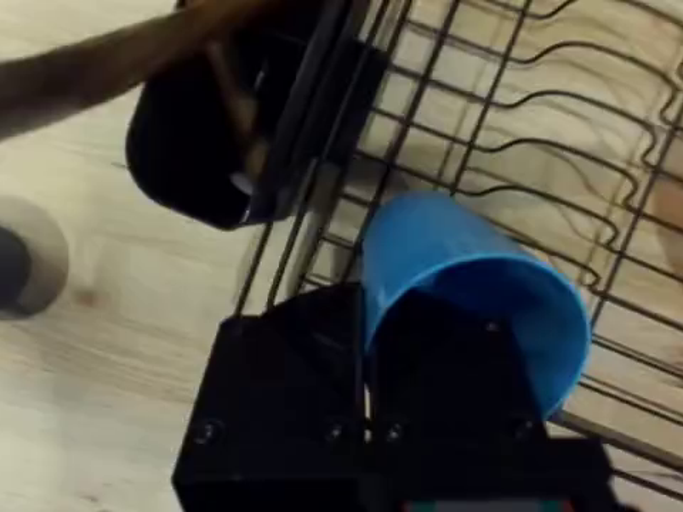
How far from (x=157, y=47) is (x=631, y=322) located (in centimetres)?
31.4

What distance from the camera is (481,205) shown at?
32.1 centimetres

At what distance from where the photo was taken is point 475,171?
0.319 m

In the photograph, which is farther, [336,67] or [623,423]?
[623,423]

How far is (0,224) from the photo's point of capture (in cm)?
32.5

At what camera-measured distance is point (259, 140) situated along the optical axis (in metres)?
0.240

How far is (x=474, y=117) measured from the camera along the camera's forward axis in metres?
0.317

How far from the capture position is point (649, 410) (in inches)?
12.74

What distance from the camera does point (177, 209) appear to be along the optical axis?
19.6cm

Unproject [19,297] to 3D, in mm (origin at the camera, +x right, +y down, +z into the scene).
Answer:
(-199, 26, 329)

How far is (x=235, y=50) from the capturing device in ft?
0.672

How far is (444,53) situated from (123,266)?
0.238 m

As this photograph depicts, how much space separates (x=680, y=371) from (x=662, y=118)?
0.531ft

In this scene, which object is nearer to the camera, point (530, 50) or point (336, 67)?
point (336, 67)

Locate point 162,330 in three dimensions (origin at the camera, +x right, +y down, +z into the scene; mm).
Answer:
(-111, 47, 330)

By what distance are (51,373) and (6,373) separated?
1.10 inches

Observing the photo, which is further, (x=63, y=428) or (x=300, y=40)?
(x=63, y=428)
